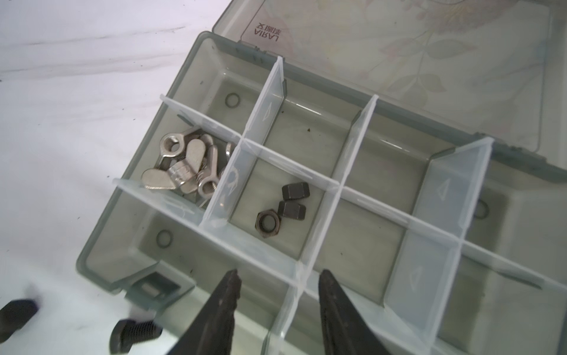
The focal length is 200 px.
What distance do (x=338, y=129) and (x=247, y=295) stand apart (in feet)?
0.529

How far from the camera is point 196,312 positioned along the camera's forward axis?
15.3cm

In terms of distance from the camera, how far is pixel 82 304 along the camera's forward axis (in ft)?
0.604

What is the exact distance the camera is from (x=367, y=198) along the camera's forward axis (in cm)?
12.3

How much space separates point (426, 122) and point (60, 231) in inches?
13.36

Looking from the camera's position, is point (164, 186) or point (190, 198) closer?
point (164, 186)

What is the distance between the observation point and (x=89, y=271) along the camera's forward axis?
0.140 meters

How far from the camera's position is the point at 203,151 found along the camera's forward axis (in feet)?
0.563

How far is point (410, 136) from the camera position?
163mm

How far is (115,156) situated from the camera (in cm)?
20.7

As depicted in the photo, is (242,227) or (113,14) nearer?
(242,227)

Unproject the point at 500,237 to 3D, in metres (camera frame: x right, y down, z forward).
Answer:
(0.182, 0.053, 0.160)

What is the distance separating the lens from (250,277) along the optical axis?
0.173 meters

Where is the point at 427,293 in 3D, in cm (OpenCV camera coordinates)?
(9.3, 7.2, 12.1)

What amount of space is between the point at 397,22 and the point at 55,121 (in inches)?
15.08

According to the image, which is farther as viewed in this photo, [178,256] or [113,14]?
[113,14]

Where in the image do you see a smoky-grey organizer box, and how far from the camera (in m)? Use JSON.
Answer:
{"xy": [101, 245], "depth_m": 0.151}

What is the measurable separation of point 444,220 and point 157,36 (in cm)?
31.8
